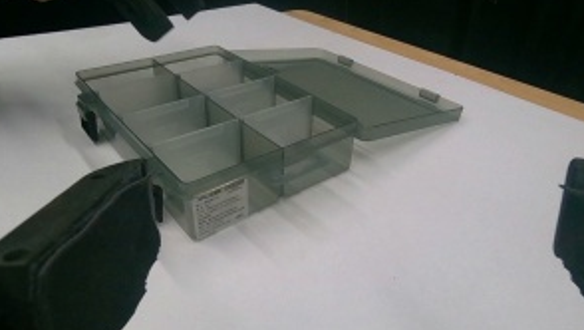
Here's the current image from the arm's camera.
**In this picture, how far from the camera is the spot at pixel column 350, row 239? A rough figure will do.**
About 26 centimeters.

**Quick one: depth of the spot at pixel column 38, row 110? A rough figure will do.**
About 38 centimeters.

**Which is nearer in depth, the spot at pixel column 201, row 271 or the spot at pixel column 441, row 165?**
The spot at pixel column 201, row 271.

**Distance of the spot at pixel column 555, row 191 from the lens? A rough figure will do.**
About 30 centimeters.

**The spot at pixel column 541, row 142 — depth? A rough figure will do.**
About 36 centimeters.

